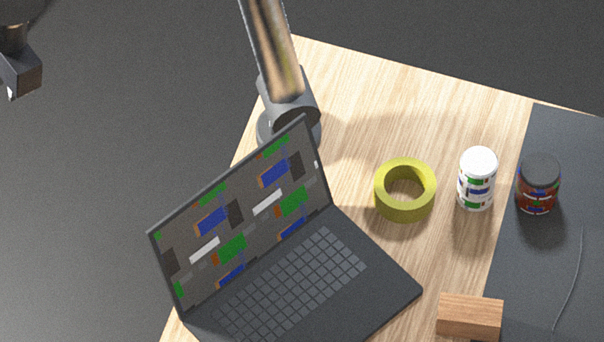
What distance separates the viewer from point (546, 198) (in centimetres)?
385.9

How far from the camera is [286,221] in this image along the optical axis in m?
3.85

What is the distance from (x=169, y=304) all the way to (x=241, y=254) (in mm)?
732

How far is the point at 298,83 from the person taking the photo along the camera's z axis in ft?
12.48

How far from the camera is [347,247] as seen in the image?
151.90 inches

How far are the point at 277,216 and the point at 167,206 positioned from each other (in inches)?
33.07

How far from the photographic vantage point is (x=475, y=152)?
150.86 inches

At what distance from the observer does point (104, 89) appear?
15.698ft

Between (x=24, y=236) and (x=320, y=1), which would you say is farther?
(x=320, y=1)

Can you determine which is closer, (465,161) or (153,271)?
(465,161)

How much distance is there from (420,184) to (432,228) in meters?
0.09

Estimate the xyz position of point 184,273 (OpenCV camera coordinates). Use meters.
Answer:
(-0.199, 0.172, 3.733)

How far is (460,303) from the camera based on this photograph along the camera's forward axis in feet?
12.30

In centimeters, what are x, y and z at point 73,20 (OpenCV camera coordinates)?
(-50.3, -33.2, 488.1)

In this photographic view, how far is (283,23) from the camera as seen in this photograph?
11.953ft

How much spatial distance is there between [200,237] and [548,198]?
0.62 metres

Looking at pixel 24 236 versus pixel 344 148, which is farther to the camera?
pixel 24 236

